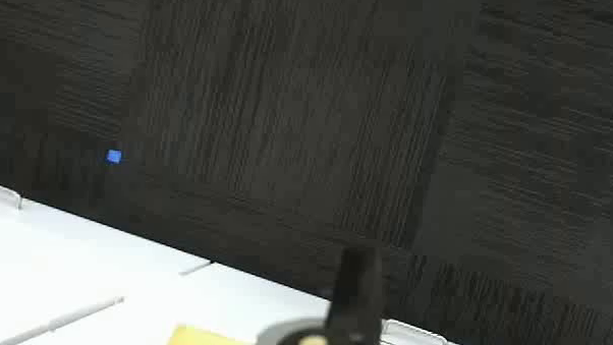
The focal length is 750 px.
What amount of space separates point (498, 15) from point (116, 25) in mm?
735

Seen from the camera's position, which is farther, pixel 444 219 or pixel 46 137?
pixel 46 137

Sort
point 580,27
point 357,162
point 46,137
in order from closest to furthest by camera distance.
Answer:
point 580,27 → point 357,162 → point 46,137

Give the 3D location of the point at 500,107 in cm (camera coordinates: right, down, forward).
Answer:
(34.4, -11.7, 129.8)

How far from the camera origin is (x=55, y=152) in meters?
1.61

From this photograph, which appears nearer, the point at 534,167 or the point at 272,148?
the point at 534,167

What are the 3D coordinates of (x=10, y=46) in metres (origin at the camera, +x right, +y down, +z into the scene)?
(-0.571, -0.248, 1.623)

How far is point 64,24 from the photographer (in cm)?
157.7

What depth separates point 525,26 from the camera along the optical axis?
127.1 centimetres

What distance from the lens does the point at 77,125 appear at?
1.59 m

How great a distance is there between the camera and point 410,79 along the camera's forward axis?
135.0 cm

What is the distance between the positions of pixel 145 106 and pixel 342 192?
16.77 inches

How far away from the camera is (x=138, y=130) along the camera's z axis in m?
1.54

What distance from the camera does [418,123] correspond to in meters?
1.35

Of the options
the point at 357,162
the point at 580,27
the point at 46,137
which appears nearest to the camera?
the point at 580,27

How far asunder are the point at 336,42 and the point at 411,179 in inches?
11.30

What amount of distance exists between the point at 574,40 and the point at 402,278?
0.53 metres

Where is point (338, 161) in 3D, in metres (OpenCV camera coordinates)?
(0.063, -0.021, 1.411)

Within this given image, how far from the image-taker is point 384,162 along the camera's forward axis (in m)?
1.38

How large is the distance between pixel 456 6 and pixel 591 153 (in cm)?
35.2

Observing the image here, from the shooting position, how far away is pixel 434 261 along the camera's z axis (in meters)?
1.36

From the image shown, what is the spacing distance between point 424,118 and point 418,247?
0.788 ft

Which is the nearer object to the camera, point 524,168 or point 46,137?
point 524,168
